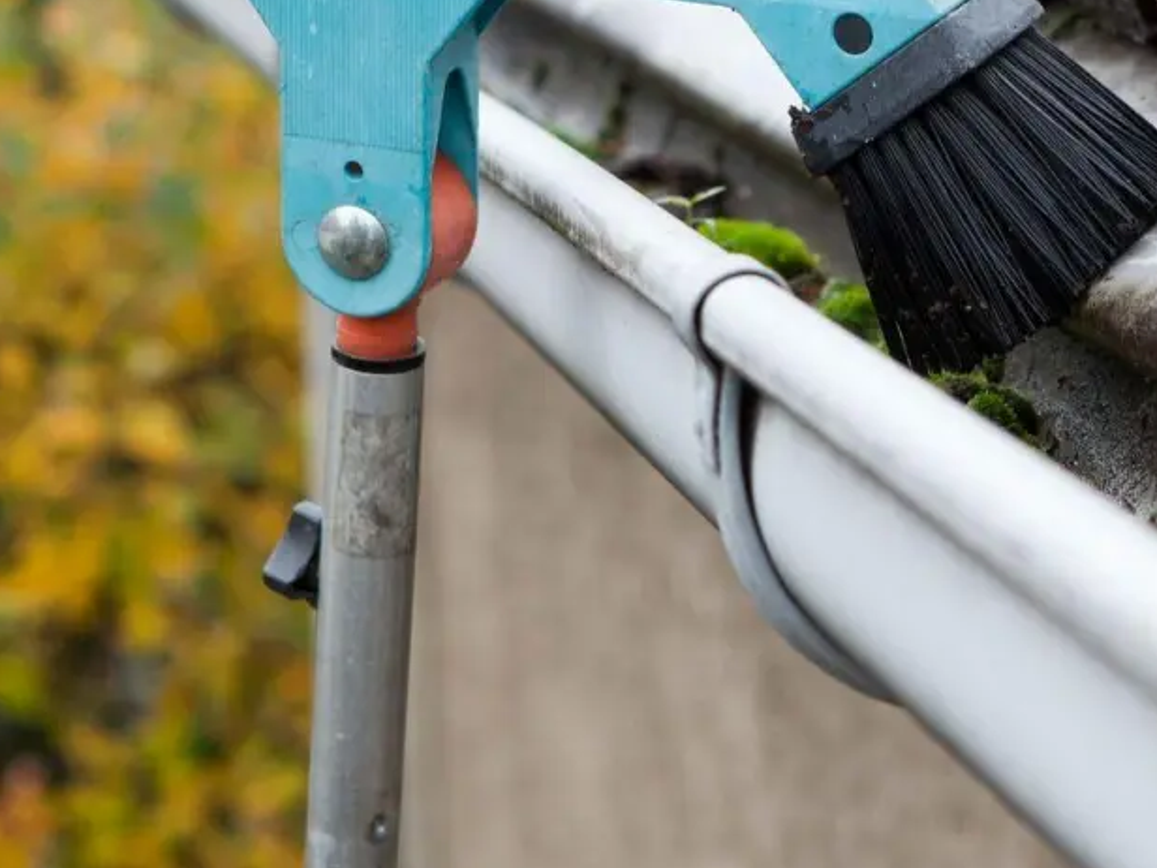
From this vantage point, how far off is the orange plastic connector @ (436, 273)?
a. 90.1 centimeters
b. 173.2 centimeters

a

What's the camera depth reading for the gutter bracket @ (740, 496)?
a. 127.6 centimeters
b. 84.5 centimeters
c. 192.7 centimeters

b

How far from the camera would you say the brush head @ (987, 181) is?
a. 48.7 centimeters
b. 28.7 centimeters
c. 140.4 centimeters
d. 82.7 centimeters

d

From this vantage point, how far off is the spot at (1024, 209)?
a. 26.9 centimeters
b. 82.6 centimeters
c. 47.1 centimeters
d. 144.6 centimeters

b

What's the length of the vector from the orange plastic connector @ (436, 273) to the gutter bracket @ (740, 496)?
a. 5.9 centimeters
b. 11.4 centimeters
c. 3.0 centimeters
d. 22.2 centimeters

b

The spot at (960, 314) is how far from the camera?
a. 84.7 centimeters
b. 50.6 centimeters

a

Depth estimate for the spot at (949, 309), please.
a. 84.8 centimeters
b. 18.4 centimeters
c. 39.5 centimeters

a

Let me know the depth of the spot at (1013, 79).
a. 16.7 centimeters
b. 48.3 centimeters
c. 28.4 centimeters
d. 82.2 centimeters

d

